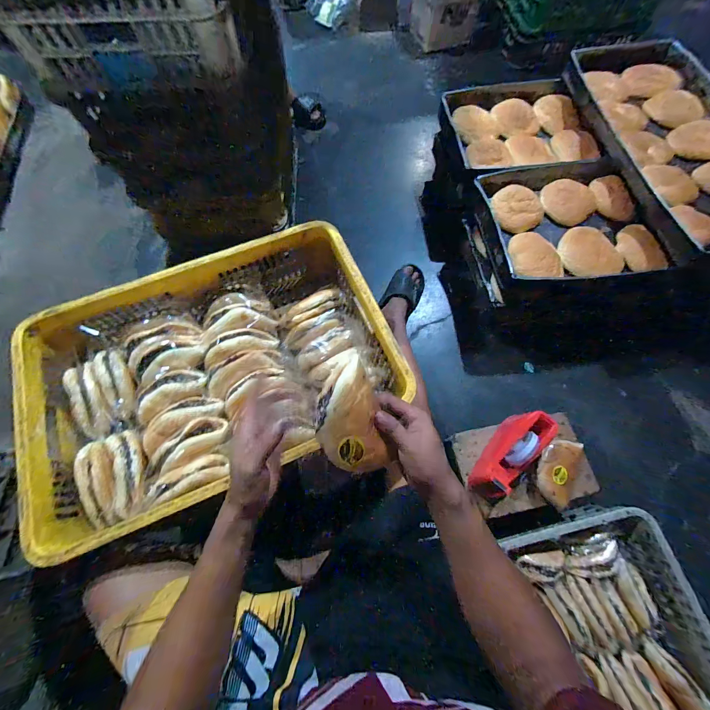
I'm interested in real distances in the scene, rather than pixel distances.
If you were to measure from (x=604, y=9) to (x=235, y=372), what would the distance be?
1.900 meters

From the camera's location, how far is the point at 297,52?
64.23 inches

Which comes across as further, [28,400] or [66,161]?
[66,161]

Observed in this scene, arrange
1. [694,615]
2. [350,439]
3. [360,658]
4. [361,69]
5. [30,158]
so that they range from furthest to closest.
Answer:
[361,69]
[30,158]
[694,615]
[360,658]
[350,439]

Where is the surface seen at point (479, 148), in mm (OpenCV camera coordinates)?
(381, -630, 967)

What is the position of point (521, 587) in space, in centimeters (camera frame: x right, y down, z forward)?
(18.7, 26.2, 35.7)

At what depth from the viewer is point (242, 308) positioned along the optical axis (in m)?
0.644

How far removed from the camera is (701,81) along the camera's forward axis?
0.994 metres

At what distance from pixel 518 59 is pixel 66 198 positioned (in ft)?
6.688

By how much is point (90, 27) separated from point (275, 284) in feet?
1.711

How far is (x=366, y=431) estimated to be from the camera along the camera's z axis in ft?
1.175

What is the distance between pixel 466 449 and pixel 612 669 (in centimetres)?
52.2

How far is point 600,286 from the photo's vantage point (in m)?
0.819

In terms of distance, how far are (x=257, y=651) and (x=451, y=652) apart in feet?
0.842

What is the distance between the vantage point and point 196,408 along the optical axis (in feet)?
1.969

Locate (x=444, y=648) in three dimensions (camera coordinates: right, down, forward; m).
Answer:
(0.109, 0.356, 0.384)

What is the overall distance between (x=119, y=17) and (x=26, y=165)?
1.175 m

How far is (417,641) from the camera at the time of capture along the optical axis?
400 mm

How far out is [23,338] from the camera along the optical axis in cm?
54.9

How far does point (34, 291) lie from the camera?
1.147m

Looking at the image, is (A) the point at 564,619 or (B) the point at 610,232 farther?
(B) the point at 610,232

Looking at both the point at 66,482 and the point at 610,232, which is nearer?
the point at 66,482

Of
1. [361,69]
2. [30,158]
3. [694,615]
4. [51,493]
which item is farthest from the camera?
[361,69]
